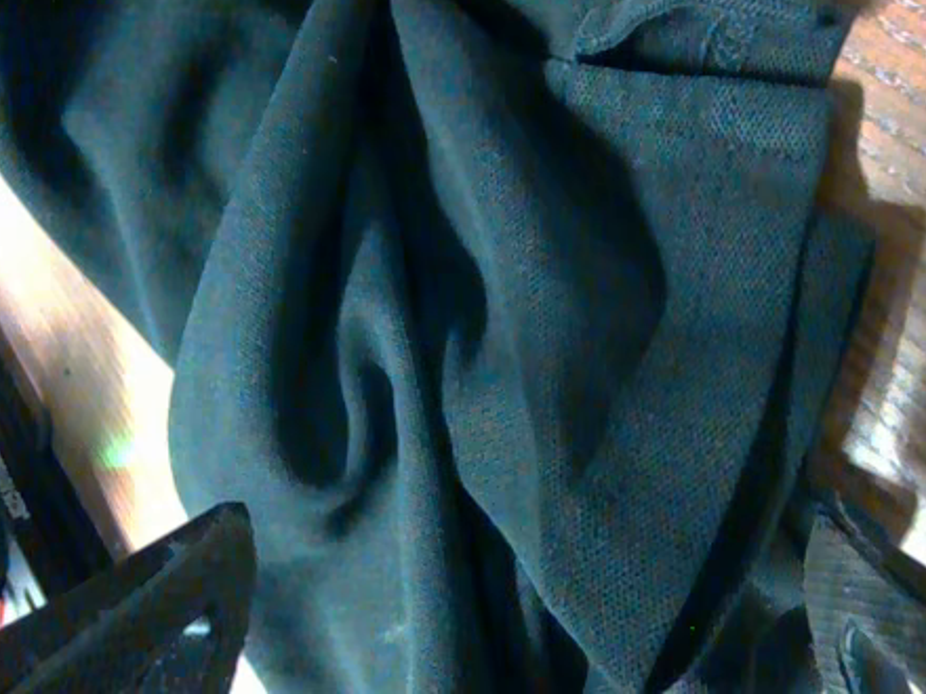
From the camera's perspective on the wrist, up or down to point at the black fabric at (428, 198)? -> up
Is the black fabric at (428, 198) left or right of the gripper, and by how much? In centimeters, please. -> left by 2.3 cm
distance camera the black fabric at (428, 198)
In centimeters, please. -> around 14.6 cm
